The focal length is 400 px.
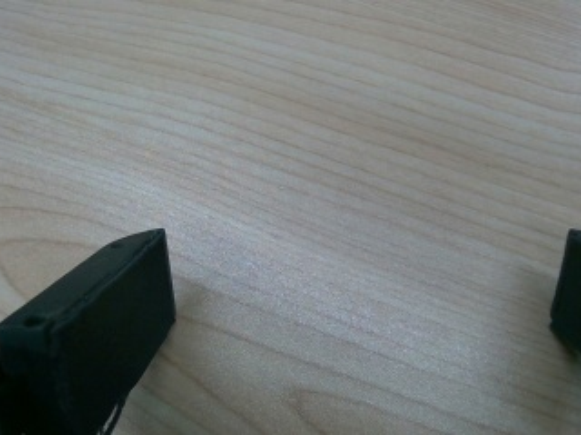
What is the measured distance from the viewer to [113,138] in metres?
0.127

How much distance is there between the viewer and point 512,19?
138 millimetres

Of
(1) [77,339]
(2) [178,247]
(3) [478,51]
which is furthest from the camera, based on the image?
(3) [478,51]

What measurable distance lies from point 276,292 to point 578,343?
2.65 inches

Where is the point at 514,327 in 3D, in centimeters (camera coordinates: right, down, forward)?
(5.4, 2.7, 9.0)

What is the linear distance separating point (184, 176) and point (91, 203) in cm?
2.7

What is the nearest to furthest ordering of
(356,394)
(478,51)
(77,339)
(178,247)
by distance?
(77,339) < (356,394) < (178,247) < (478,51)

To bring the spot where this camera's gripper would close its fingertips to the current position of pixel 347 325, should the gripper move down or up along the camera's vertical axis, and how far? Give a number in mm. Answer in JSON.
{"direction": "down", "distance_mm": 20}

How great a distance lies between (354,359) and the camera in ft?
0.299

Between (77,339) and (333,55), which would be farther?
(333,55)

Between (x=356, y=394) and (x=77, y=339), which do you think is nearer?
(x=77, y=339)

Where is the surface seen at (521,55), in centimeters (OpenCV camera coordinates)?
(8.1, -5.7, 13.0)

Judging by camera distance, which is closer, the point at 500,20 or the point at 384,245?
the point at 384,245

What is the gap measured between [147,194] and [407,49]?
0.323 feet

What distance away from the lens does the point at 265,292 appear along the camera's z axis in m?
0.100

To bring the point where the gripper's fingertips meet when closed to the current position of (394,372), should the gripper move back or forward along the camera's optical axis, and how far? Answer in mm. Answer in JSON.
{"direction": "back", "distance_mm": 22}

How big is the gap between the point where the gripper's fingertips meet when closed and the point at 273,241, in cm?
2.4

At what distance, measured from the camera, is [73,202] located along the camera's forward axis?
118mm

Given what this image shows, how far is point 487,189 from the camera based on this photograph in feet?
0.353

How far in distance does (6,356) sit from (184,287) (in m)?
0.049

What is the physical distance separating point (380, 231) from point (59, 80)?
119 millimetres

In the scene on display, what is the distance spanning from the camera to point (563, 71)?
125 millimetres

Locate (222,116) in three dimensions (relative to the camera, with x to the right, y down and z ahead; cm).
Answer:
(-2.1, -3.2, 12.7)

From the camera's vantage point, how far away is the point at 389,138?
0.118 meters

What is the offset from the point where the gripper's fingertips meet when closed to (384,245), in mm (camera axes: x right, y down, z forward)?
(6, 1, -8)

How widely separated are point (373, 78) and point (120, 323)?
4.13 inches

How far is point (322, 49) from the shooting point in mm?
138
